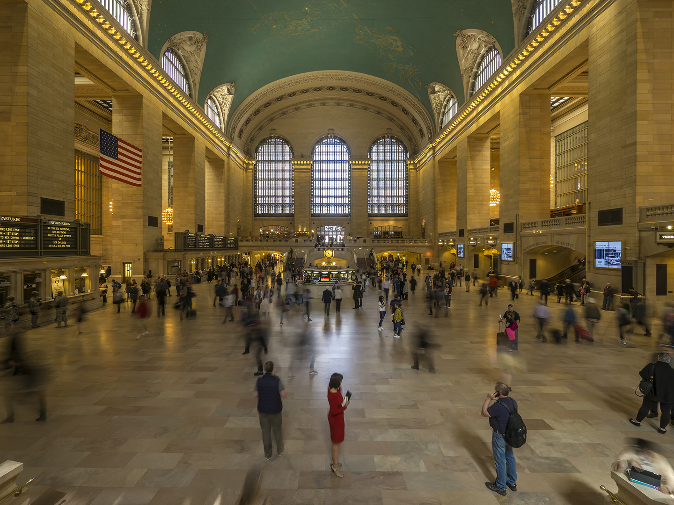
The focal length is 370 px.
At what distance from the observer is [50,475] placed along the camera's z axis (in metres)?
3.67

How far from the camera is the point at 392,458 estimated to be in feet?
13.4

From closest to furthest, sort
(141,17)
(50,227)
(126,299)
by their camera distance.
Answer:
(50,227), (126,299), (141,17)

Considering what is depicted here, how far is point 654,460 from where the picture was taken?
277cm

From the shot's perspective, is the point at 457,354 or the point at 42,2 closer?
the point at 457,354

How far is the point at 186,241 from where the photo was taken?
22844 millimetres

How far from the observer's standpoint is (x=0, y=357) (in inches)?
294

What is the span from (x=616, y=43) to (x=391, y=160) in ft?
114

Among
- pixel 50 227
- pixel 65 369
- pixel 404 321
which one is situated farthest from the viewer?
pixel 50 227

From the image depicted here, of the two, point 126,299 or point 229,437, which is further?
point 126,299

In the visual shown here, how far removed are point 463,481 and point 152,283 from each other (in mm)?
19454

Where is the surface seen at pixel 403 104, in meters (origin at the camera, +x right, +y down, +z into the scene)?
(7.21, -16.24, 40.34)

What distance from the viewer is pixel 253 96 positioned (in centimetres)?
3747

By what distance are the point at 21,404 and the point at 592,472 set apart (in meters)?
7.19

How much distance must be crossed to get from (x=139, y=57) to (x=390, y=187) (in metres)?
34.2

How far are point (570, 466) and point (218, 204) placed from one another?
117 ft

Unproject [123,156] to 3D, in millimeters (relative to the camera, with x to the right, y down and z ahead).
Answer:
(-10122, -4536, 17187)

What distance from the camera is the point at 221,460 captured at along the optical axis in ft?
13.0

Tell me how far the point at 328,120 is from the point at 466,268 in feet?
90.5

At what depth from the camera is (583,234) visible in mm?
15687

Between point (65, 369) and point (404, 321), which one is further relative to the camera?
point (404, 321)

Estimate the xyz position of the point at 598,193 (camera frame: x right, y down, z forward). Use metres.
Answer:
(10.15, -2.28, 14.50)

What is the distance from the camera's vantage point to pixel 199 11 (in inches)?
891
